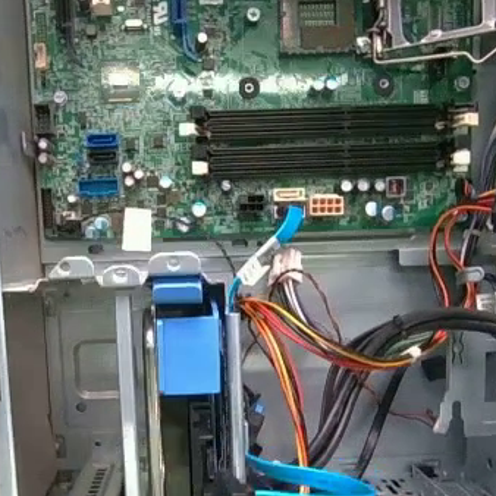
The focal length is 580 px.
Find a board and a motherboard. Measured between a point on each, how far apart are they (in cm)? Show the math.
Board: pixel (116, 78), depth ≈ 32.9 cm
Motherboard: pixel (213, 99), depth ≈ 33.0 cm
Offset across the image ≈ 5.6 cm
Depth offset = 33.0 - 32.9 = 0.1 cm
Straight-line distance = √(offset across the image² + depth offset²) = √(5.6² + 0.1²) = 5.6 cm
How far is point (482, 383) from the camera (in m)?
0.305
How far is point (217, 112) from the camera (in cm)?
32.6
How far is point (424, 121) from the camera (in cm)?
32.6
